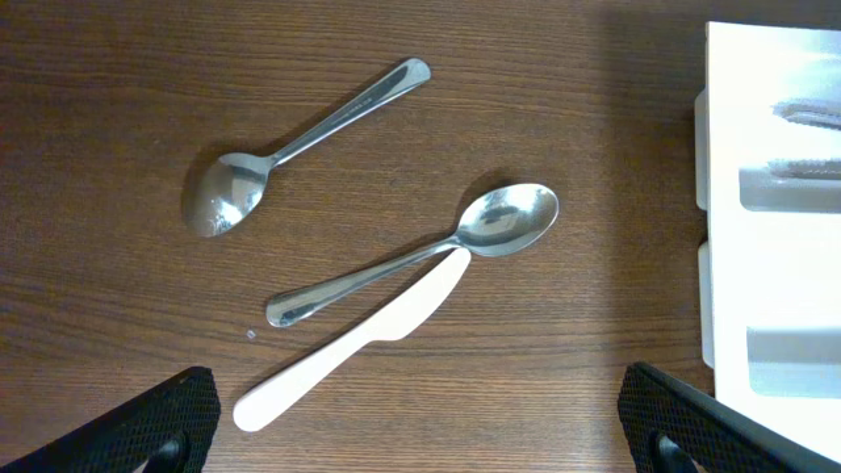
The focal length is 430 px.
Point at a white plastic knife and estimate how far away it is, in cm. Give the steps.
Position in the image: (272, 396)
Opposite edges: (236, 425), (466, 269)
Size in pixels = sqrt((466 - 236)^2 + (425 - 269)^2) = 278 px
Actual size: about 17.2 cm
Depth = focal length * actual size / size in pixels = 430 * 17.2 / 278 = 26.6 cm
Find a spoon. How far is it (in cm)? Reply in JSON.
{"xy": [506, 218], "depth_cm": 27.8}
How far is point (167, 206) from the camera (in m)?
0.275
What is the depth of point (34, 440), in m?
0.258
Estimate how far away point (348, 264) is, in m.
0.275
